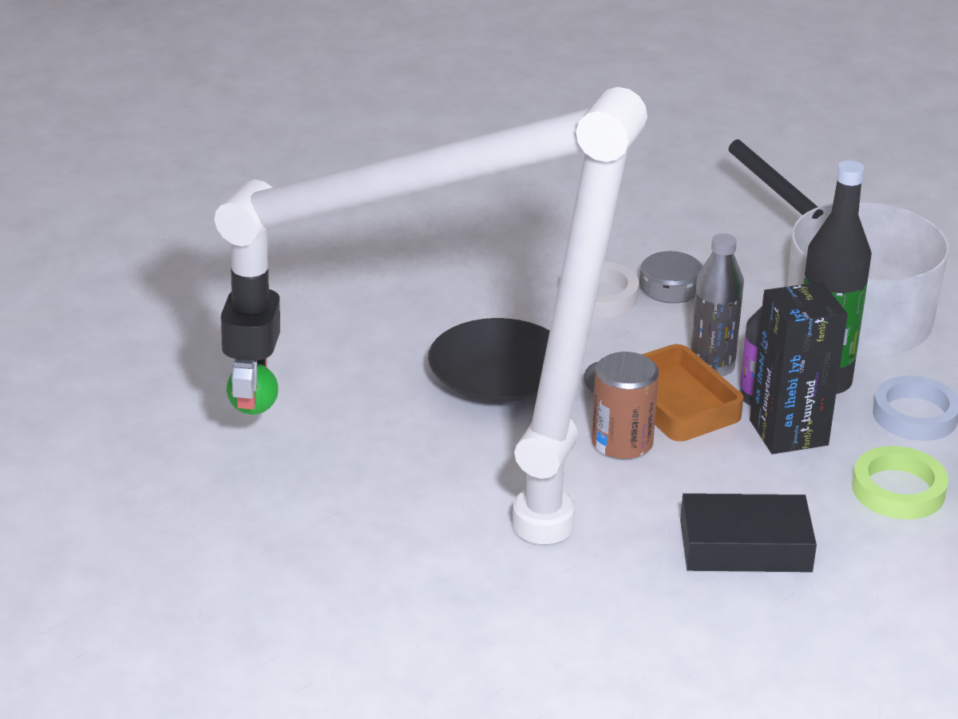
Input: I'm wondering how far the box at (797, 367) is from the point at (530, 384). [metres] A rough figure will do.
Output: 0.4 m
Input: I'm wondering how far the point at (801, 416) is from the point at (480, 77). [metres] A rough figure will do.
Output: 1.1 m
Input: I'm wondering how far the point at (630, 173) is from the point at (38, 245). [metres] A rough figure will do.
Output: 0.9 m
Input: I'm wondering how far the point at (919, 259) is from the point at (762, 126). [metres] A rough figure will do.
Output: 0.5 m
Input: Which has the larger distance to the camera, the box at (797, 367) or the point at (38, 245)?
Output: The point at (38, 245)
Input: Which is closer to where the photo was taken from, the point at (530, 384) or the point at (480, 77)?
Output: The point at (530, 384)
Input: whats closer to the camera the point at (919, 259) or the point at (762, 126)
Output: The point at (919, 259)
